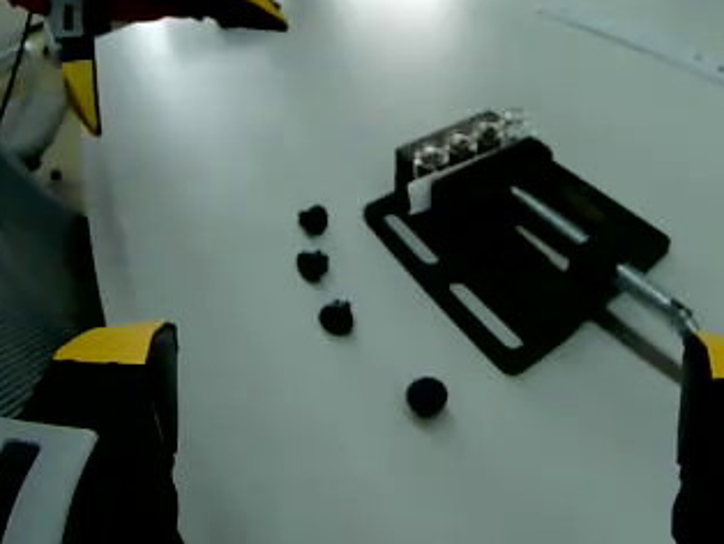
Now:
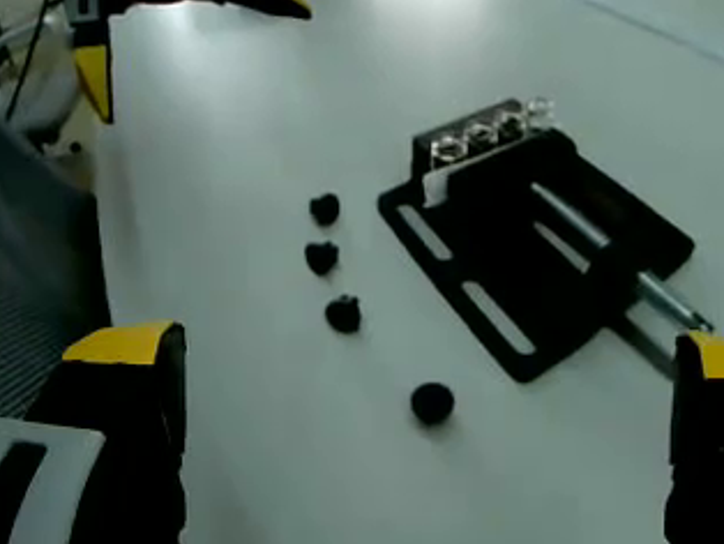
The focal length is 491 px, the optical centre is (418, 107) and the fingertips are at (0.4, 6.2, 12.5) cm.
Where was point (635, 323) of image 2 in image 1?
[616, 315]
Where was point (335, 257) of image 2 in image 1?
[325, 264]
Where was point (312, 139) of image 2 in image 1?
[296, 152]
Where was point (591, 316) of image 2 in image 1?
[575, 311]
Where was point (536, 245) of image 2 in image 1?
[518, 246]
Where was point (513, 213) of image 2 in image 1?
[495, 217]
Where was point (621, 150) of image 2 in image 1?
[592, 156]
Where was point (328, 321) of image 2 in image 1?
[321, 325]
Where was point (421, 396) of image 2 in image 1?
[415, 391]
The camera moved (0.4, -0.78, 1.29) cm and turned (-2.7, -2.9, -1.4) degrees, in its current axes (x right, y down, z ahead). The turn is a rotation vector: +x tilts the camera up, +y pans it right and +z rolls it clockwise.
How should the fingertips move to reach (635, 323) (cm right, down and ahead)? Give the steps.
Match in image 1: (616, 315)
Lens distortion: too large to triangulate
Depth by eye ~ 21.9 cm
Right of the camera ~ 11.2 cm
Down from the camera ~ 11.2 cm
Offset = (right, down, depth) - fingertips = (11.2, 11.2, 21.9) - (0.4, 6.2, 12.5) = (10.8, 5.0, 9.4) cm
If I closed now, would that point be between the fingertips? no
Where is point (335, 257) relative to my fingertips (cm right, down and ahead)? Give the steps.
Match in image 1: (325, 264)
Lens distortion: small
With the camera's turn undone = (325, 264) rotated by (2.7, 2.9, 1.4) degrees = (348, 236)
Disparity in y = 236 - 257 = -21 px
Pixels from centre = 236 - 107 = 129 px
Depth = (focal length * move down - pixels from centre * move ahead) / disparity = (491 * (-0.78) - 129 * 1.29) / (-21) = (-382.98 - 166.41) / (-21) = -549.39 / (-21) = 26.2 cm
Right of the camera ~ -4.6 cm
Down from the camera ~ 8.3 cm
Offset = (right, down, depth) - fingertips = (-4.6, 8.3, 26.2) - (0.4, 6.2, 12.5) = (-5.0, 2.1, 13.7) cm
If I closed now, would that point be between the fingertips? no
